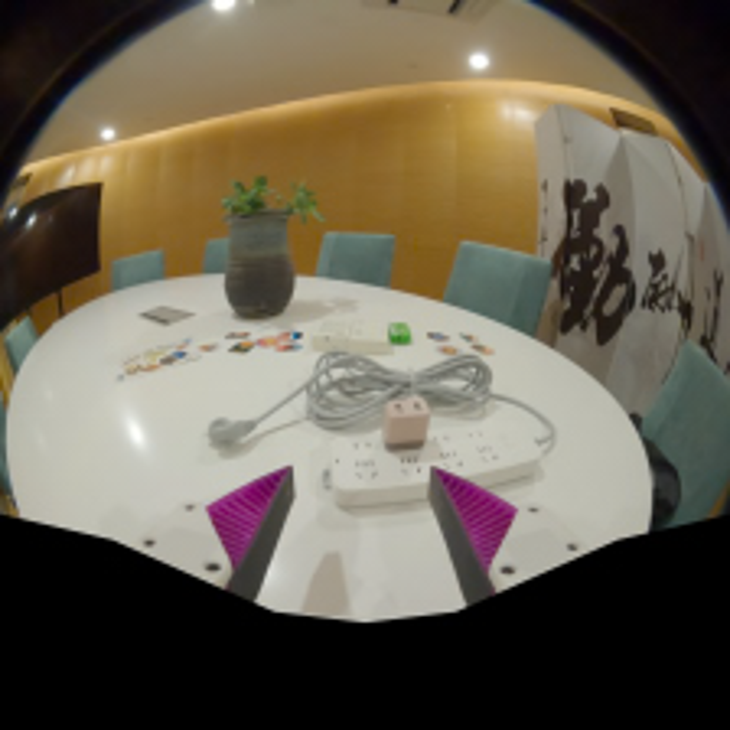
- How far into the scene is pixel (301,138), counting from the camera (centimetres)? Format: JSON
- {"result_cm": 237.6}
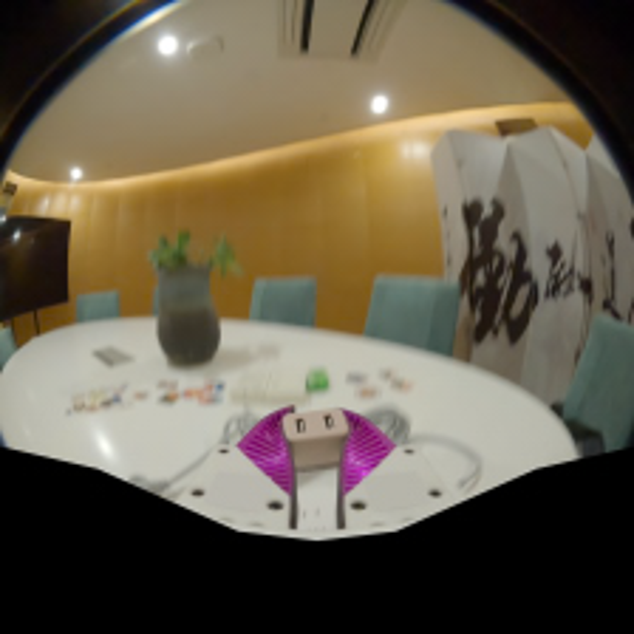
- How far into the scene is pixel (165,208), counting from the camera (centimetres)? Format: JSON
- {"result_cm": 264.3}
